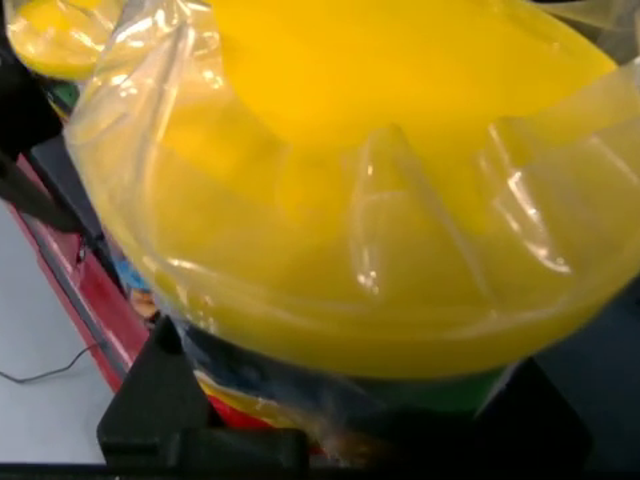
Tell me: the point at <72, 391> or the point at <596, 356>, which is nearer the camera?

The point at <596, 356>

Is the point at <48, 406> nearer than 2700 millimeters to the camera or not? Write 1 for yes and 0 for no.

1

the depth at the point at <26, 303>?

1268 millimeters

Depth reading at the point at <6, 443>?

1065 millimeters

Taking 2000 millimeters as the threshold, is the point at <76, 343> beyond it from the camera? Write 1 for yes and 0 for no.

0

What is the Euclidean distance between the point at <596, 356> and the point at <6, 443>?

1320 millimeters

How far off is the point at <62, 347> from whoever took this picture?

1198 millimeters

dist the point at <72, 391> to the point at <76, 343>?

135 millimeters

